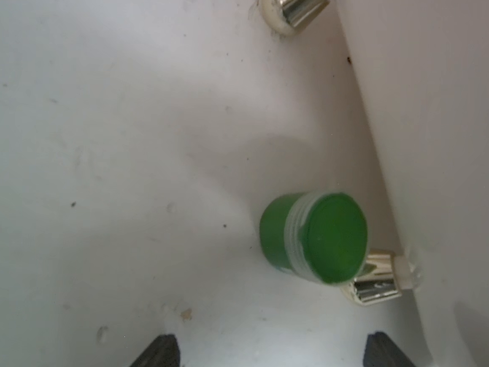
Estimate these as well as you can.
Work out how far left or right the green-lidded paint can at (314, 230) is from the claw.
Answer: right 0.5 inches
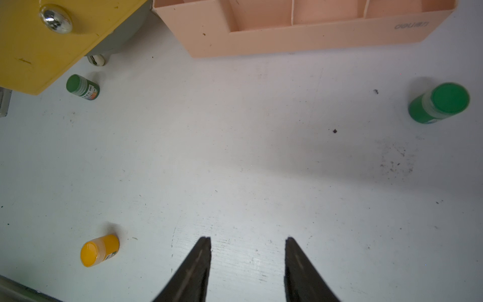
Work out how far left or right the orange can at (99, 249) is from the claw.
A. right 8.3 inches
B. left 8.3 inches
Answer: B.
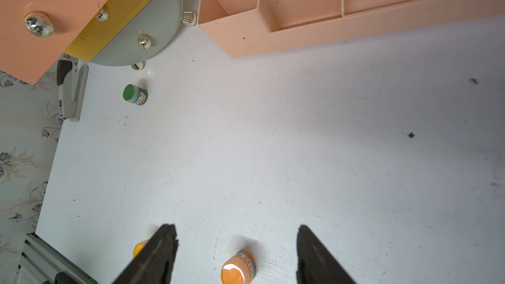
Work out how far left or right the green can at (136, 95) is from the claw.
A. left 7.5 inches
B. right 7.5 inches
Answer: A.
